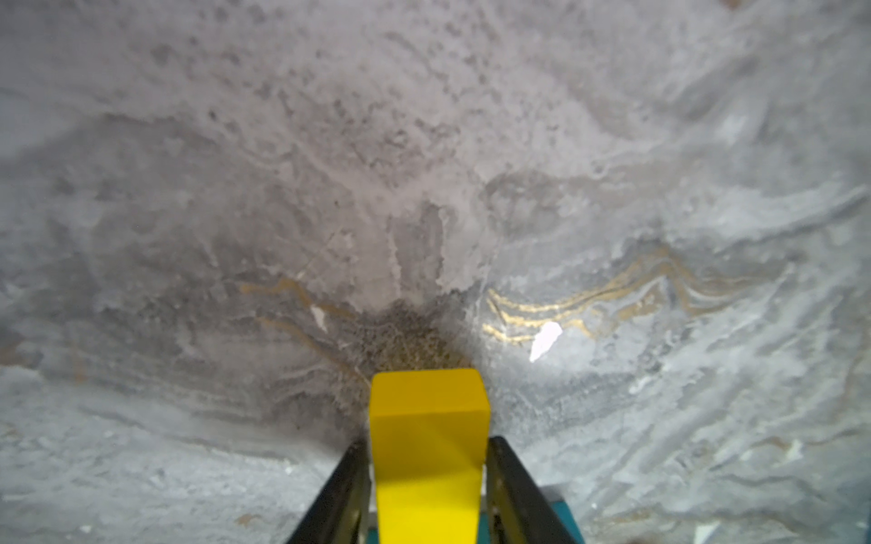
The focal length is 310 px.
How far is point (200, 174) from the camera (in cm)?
6.3
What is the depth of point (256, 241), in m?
0.07
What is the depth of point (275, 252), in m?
0.07
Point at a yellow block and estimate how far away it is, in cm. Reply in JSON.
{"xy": [428, 406], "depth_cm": 7.3}
